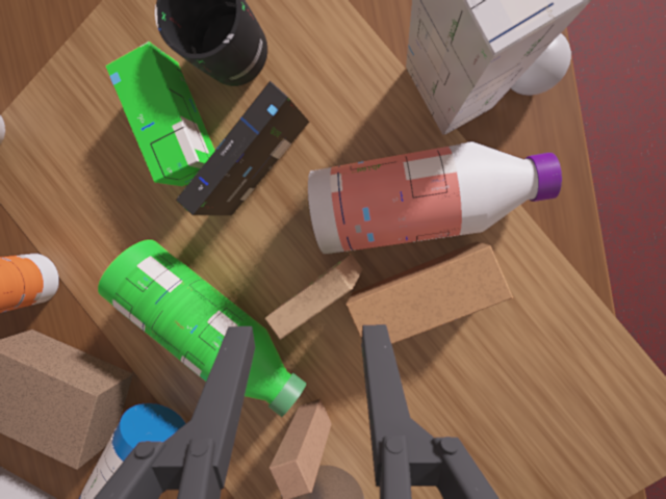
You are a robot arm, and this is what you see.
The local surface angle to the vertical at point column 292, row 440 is 0°.
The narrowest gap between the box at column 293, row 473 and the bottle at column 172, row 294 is 9 millimeters.
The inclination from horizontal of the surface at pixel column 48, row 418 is 0°.
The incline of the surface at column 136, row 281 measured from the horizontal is 22°.
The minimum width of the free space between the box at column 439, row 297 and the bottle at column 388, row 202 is 9 millimeters.
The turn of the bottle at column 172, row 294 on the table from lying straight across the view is 37°.
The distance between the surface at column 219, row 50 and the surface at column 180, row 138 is 68 millimeters.
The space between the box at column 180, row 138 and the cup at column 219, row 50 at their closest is 18 millimeters.
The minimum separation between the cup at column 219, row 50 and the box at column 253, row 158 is 39 millimeters.
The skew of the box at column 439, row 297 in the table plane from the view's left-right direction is 24°.
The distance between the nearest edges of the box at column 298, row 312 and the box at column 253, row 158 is 83 millimeters.
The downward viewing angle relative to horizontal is 80°.
